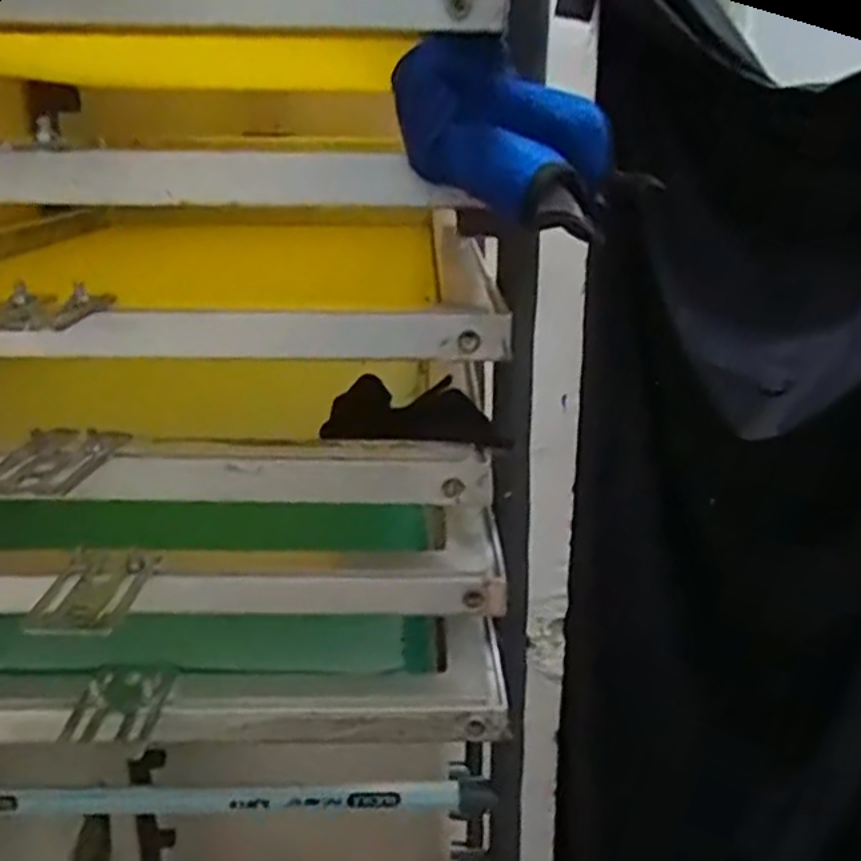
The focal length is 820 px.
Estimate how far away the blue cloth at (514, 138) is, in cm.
40.1
